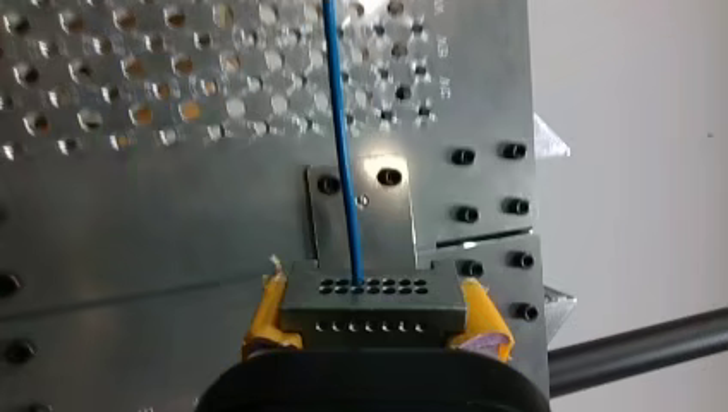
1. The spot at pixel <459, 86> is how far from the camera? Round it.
The depth is 26 cm.
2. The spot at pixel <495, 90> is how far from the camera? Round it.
The depth is 27 cm.
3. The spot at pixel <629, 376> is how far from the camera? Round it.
The depth is 35 cm.
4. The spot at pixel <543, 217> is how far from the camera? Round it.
The depth is 32 cm.
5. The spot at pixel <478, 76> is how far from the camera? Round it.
The depth is 26 cm.
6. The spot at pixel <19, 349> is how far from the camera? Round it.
The depth is 22 cm.
